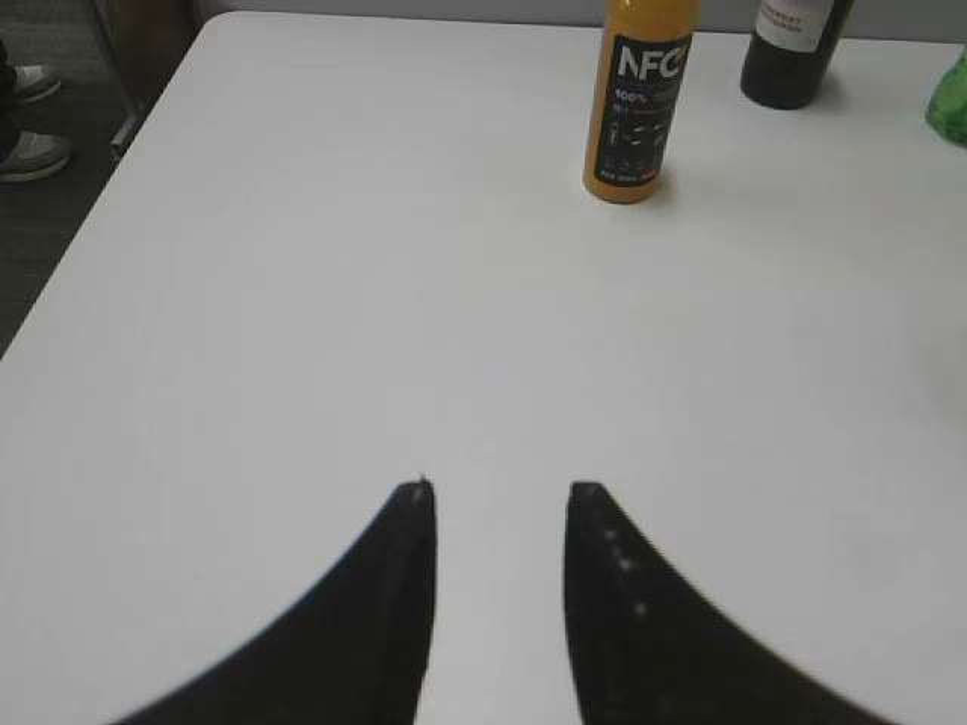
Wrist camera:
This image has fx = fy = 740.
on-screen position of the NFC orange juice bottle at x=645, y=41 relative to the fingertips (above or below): above
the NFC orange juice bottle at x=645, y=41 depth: 424 mm
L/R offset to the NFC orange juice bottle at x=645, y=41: 86 mm to the right
